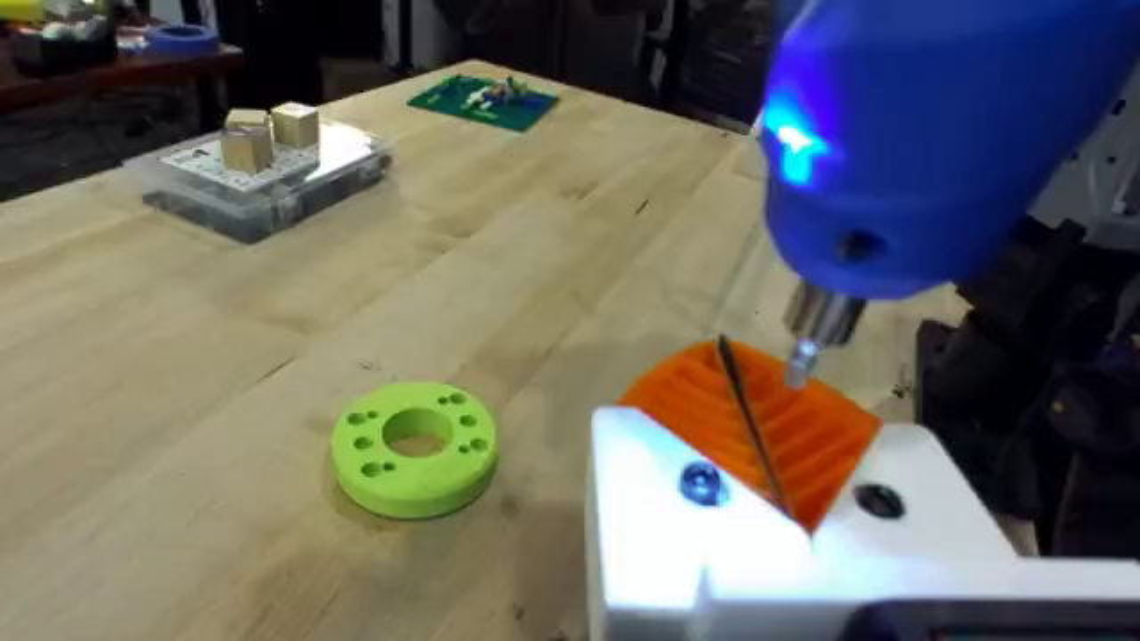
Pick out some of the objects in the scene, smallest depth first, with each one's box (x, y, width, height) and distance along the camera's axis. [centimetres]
blue electric screwdriver: [761, 0, 379, 386], 8.4 cm
lime green ring: [331, 383, 166, 137], 31.5 cm
clear plastic case: [125, 121, 267, 121], 51.7 cm
small wooden cube: [221, 126, 52, 48], 51.7 cm
small wooden cube: [224, 109, 45, 21], 53.4 cm
small wooden cube: [273, 103, 48, 45], 57.0 cm
blue tape roll: [146, 25, 73, 32], 108.9 cm

